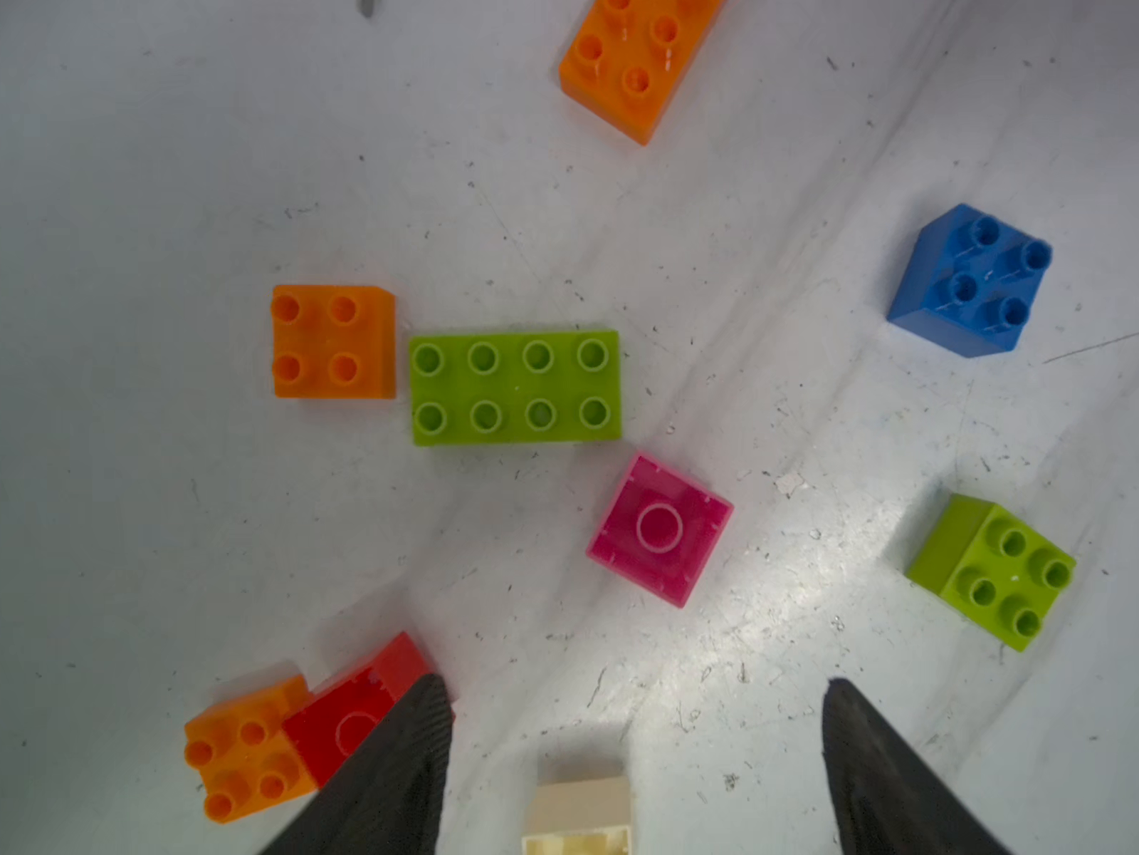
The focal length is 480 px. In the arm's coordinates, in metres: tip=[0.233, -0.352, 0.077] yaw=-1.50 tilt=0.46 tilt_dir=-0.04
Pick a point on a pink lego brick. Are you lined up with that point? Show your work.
Pink lego brick: pixel (666, 518)
Spot straight below the gripper: (629, 593)
Gap right in the image ≈ 0.010 m
Gap up in the image ≈ 0.026 m
Image right, in the arm's axes = (cos(yaw), sin(yaw)) = (cos(-1.50), sin(-1.50)) = (0.071, -0.997)
Image up, in the arm's axes = (-sin(yaw), cos(yaw)) = (0.997, 0.071)
Move = gap right × image right + gap up × image up = 0.010 × (0.071, -0.997) + 0.026 × (0.997, 0.071) = (0.027, -0.008) m
Goal = tip + move = (0.233, -0.352) + (0.027, -0.008) = (0.260, -0.360) m
Distance to move = √(0.027² + (-0.008)²) = 0.028 m
Lined up (within 0.02 m)? 0.028 ≥ 0.02, so no
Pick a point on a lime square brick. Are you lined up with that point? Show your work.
Lime square brick: pixel (989, 562)
Spot straight below the gripper: (629, 593)
Gap right in the image ≈ 0.105 m
Gap up in the image ≈ 0.013 m
Image right, in the arm's axes = (cos(yaw), sin(yaw)) = (cos(-1.50), sin(-1.50)) = (0.071, -0.997)
Image up, in the arm's axes = (-sin(yaw), cos(yaw)) = (0.997, 0.071)
Move = gap right × image right + gap up × image up = 0.105 × (0.071, -0.997) + 0.013 × (0.997, 0.071) = (0.020, -0.104) m
Goal = tip + move = (0.233, -0.352) + (0.020, -0.104) = (0.253, -0.456) m
Distance to move = √(0.020² + (-0.104)²) = 0.106 m
Lined up (within 0.02 m)? 0.106 ≥ 0.02, so no
